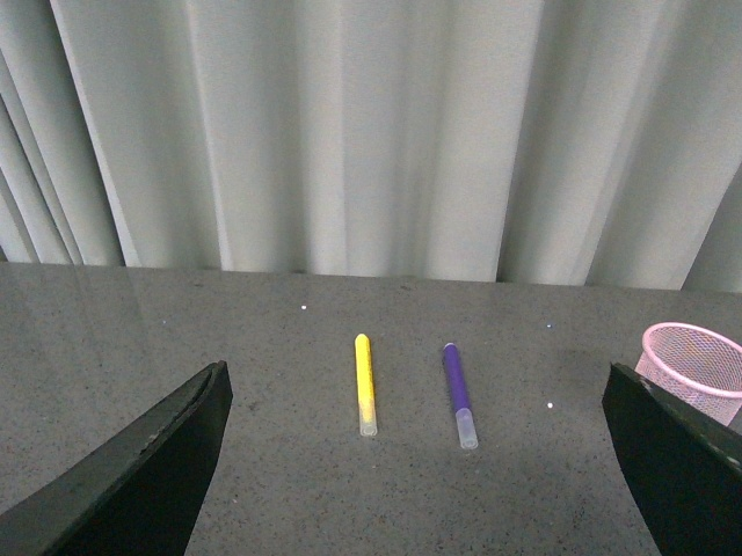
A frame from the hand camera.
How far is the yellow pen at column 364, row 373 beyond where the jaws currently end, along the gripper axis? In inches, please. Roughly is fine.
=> approx. 11 inches
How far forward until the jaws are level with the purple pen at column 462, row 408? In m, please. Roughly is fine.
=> approx. 0.24 metres
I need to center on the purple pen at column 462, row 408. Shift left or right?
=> right
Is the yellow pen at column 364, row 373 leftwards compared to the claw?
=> yes
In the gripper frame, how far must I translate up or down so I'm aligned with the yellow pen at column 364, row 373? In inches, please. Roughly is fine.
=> 10 inches down
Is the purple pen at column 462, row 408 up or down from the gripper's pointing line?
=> down
